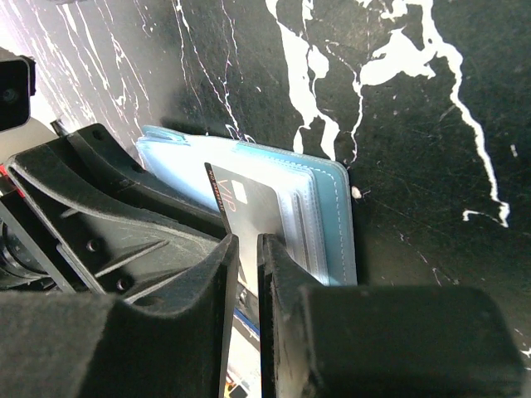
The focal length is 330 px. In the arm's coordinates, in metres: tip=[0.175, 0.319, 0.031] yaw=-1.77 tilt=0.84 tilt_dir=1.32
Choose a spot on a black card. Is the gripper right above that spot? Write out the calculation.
Black card: pixel (247, 203)
Where the gripper would land: (263, 227)
Error right in the image ≈ -0.011 m
Error up in the image ≈ 0.008 m
Image right, in the arm's axes = (cos(yaw), sin(yaw)) = (cos(-1.77), sin(-1.77)) = (-0.198, -0.980)
Image up, in the arm's axes = (-sin(yaw), cos(yaw)) = (0.980, -0.198)
Move = error right · image right + error up · image up = -0.011 · (-0.198, -0.980) + 0.008 · (0.980, -0.198) = (0.010, 0.009) m
New position = tip + move = (0.175, 0.319) + (0.010, 0.009) = (0.185, 0.328) m
Length of the move = √(0.010² + 0.009²) = 0.013 m
Lined up (within 0.02 m)? 0.013 < 0.02, so yes
